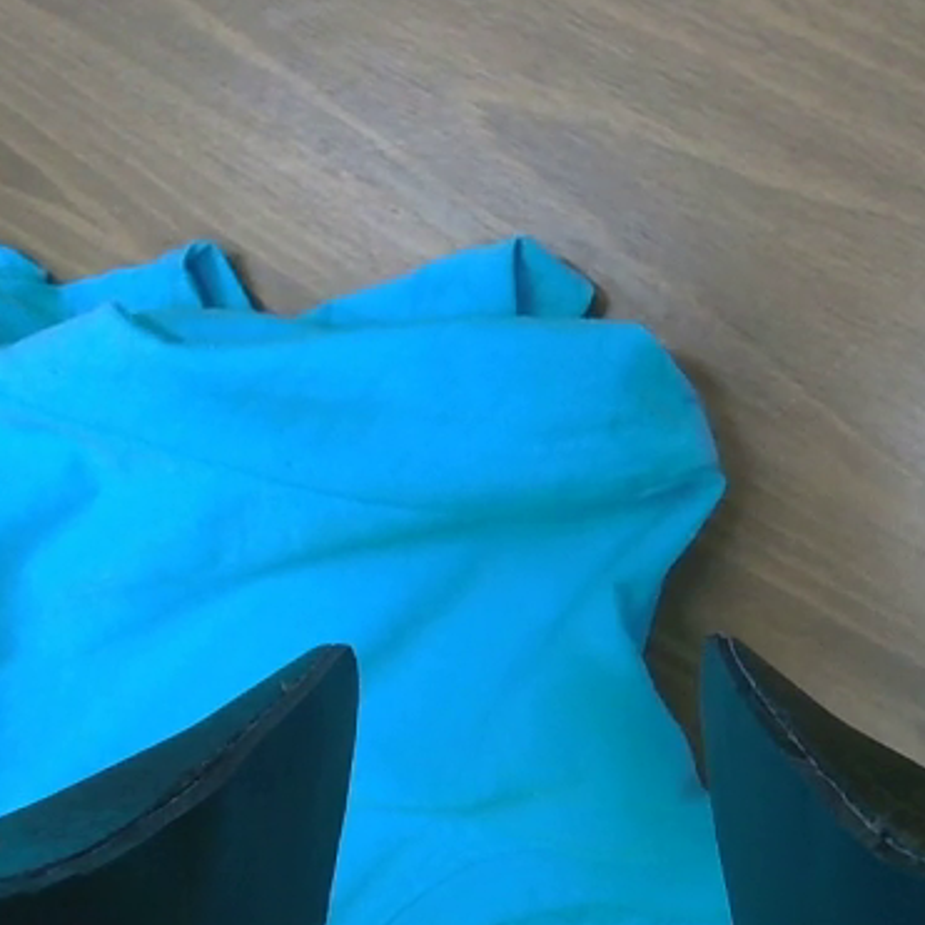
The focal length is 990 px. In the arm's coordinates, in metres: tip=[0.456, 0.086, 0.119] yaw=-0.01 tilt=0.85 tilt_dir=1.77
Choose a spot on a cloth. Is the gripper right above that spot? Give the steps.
Cloth: pixel (66, 509)
Where the gripper would land: (602, 613)
Gap right in the picture ≈ -0.135 m
Gap up in the picture ≈ 0.023 m
Picture right, in the arm's axes = (cos(yaw), sin(yaw)) = (cos(-0.01), sin(-0.01)) = (1.000, -0.010)
Picture up, in the arm's axes = (-sin(yaw), cos(yaw)) = (0.010, 1.000)
Move = gap right × picture right + gap up × picture up = -0.135 × (1.000, -0.010) + 0.023 × (0.010, 1.000) = (-0.135, 0.024) m
New position = tip + move = (0.456, 0.086) + (-0.135, 0.024) = (0.321, 0.110) m
Length of the move = √((-0.135)² + 0.024²) = 0.137 m
Lined up (within 0.02 m)? 0.137 ≥ 0.02, so no
